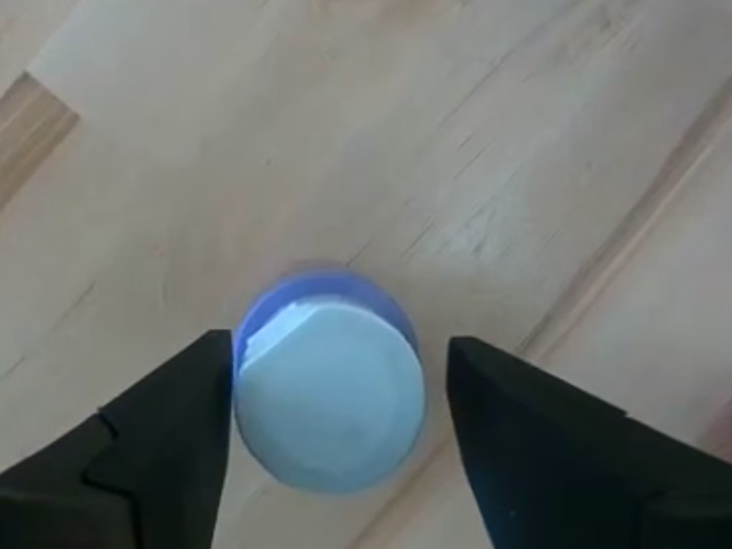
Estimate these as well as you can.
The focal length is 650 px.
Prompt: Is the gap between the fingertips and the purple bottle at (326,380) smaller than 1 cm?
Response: no

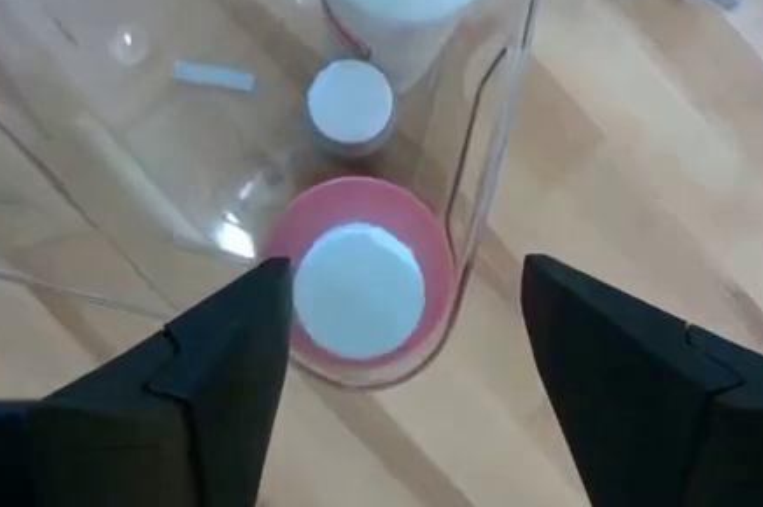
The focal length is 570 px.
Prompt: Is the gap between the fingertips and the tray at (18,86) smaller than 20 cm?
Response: no

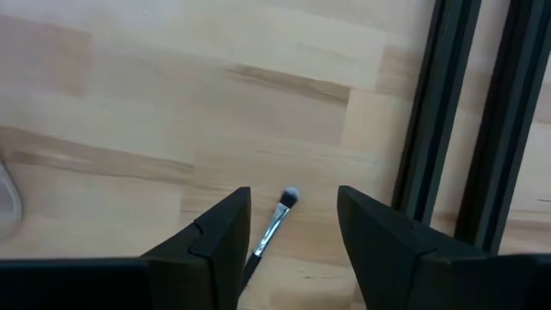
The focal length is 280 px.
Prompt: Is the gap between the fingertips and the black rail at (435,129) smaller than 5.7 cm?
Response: no

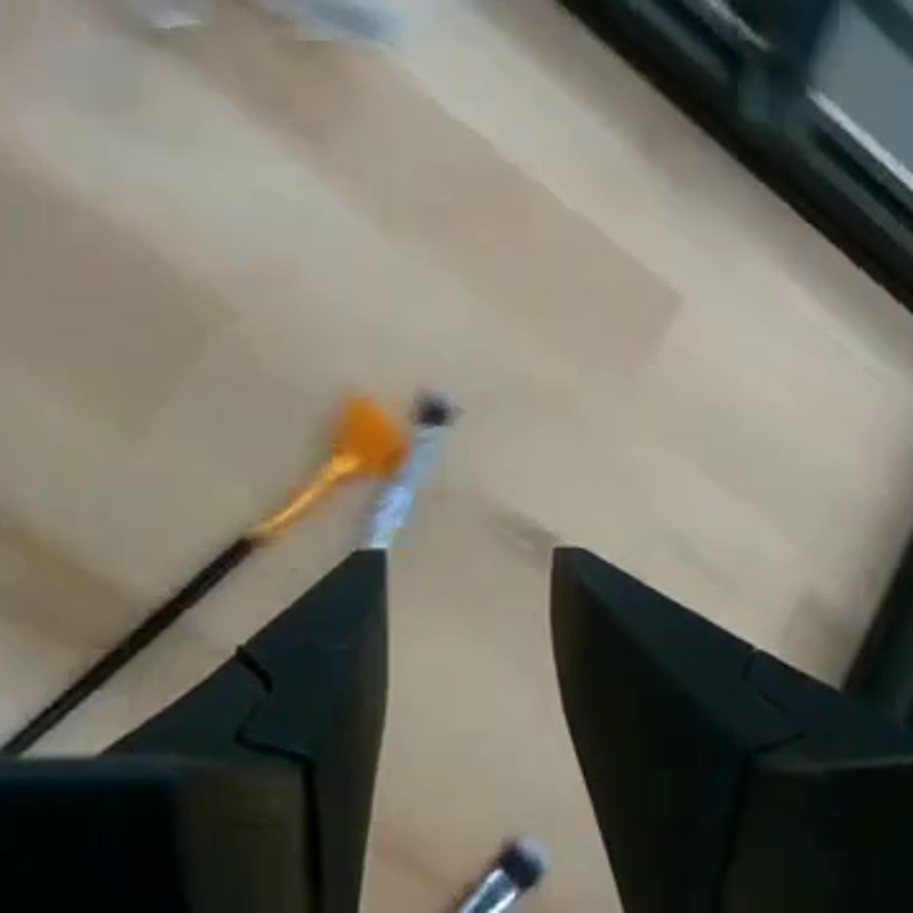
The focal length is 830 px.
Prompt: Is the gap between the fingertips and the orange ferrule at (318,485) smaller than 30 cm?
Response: yes

